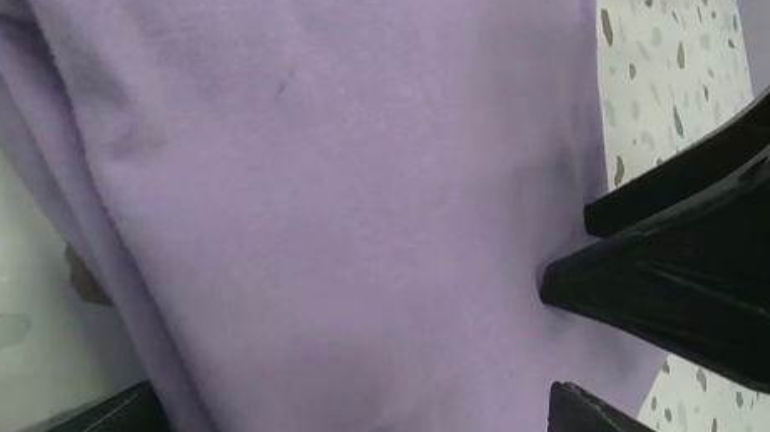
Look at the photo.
- how far sideways is the cloth at column 308, row 129 from the tool tip
- Approximately 1.1 centimetres left.
- So how far away from us is the cloth at column 308, row 129 in this picture?
- It's about 15.4 centimetres away.
